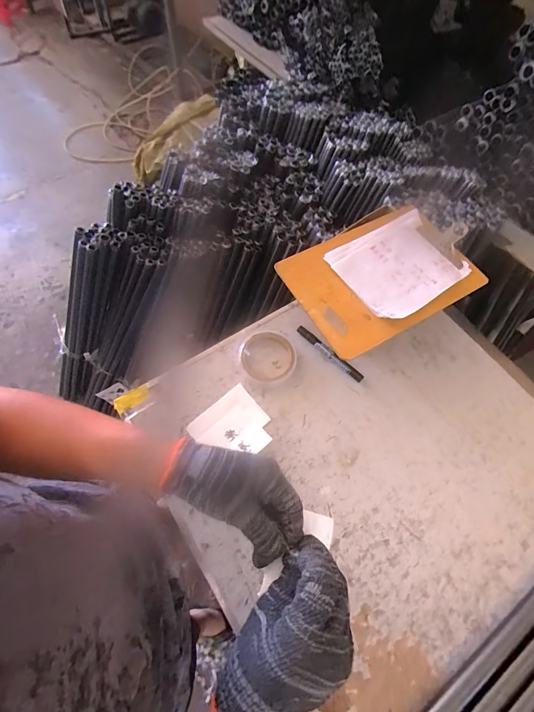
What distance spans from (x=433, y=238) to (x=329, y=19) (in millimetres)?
744

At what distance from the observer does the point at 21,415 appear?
0.317m

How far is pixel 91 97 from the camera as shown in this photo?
2.002 meters

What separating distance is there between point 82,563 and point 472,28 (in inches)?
55.86

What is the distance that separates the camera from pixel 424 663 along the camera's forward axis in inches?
16.30

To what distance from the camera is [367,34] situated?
775mm

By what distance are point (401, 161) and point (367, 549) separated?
80.1cm

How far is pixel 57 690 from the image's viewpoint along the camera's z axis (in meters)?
0.189

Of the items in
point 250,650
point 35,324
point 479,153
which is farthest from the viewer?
point 35,324

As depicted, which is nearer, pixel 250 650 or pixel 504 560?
pixel 250 650

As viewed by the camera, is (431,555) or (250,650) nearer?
(250,650)

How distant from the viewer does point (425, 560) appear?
46.1 cm

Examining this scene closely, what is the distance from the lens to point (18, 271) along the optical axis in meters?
1.575

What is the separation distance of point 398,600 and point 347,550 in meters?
0.084

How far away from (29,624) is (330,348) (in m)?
0.490

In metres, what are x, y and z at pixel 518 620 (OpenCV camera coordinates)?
(0.321, 0.337, 0.429)

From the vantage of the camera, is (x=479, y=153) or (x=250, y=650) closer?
(x=250, y=650)

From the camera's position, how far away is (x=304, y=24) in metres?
0.888

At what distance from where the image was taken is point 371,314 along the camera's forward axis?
1.608 feet

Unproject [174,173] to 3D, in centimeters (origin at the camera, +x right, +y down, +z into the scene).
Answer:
(-23.4, -46.0, 84.9)

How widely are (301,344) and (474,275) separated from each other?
294 millimetres

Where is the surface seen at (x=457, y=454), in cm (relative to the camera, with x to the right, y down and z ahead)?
(29.9, 15.4, 52.7)

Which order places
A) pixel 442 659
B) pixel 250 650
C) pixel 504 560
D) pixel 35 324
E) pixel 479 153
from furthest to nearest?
pixel 35 324
pixel 479 153
pixel 504 560
pixel 442 659
pixel 250 650
